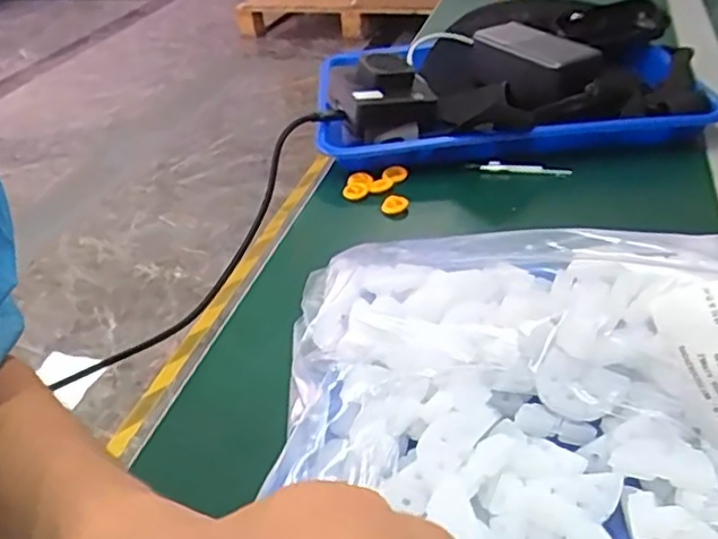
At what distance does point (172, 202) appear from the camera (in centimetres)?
194.1

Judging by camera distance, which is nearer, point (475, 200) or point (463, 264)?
point (463, 264)

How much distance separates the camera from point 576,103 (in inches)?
22.71

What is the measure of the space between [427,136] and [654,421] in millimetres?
320

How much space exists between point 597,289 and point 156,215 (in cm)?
170.0

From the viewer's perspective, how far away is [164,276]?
5.498ft

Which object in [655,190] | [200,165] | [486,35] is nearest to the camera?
[655,190]

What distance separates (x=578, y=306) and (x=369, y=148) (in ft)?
0.821

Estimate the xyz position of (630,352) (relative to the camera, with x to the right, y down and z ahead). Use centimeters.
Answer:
(12.7, 3.9, 33.1)

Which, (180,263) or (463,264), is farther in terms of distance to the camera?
(180,263)

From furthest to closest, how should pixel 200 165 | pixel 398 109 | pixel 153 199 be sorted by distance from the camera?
pixel 200 165 → pixel 153 199 → pixel 398 109

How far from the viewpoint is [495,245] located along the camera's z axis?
1.180 feet

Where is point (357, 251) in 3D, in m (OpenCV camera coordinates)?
(-0.001, -0.010, 0.414)

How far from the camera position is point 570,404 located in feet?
1.070

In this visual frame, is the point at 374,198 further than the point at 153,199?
No

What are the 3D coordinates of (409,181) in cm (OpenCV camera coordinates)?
(4.1, -7.0, 56.7)

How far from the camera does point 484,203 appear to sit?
0.575m

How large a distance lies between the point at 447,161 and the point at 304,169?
1584mm

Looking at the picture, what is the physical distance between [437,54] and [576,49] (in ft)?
0.577

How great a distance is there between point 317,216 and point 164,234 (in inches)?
55.18

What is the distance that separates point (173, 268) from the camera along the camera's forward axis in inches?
66.27

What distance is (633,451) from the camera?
0.292m

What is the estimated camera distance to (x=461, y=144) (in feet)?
1.823
